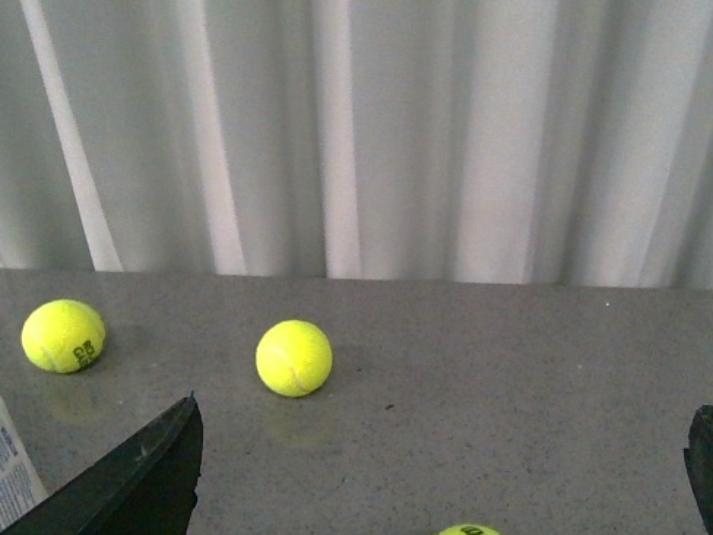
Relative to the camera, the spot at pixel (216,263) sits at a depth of 0.764m.
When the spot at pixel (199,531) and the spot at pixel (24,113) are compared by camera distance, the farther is the spot at pixel (24,113).
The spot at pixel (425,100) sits 0.646m from the camera.
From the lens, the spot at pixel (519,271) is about 0.717m away.
